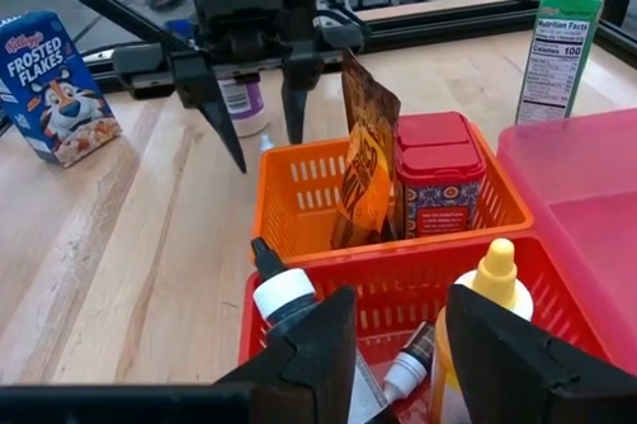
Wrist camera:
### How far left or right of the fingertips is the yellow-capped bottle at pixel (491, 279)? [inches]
right by 1.1 inches

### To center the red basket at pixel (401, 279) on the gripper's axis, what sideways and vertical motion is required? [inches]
right by 0.4 inches; down by 1.7 inches

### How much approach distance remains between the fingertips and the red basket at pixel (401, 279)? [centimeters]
9.6 centimeters

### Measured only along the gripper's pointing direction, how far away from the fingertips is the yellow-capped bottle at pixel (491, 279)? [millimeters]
13 millimeters

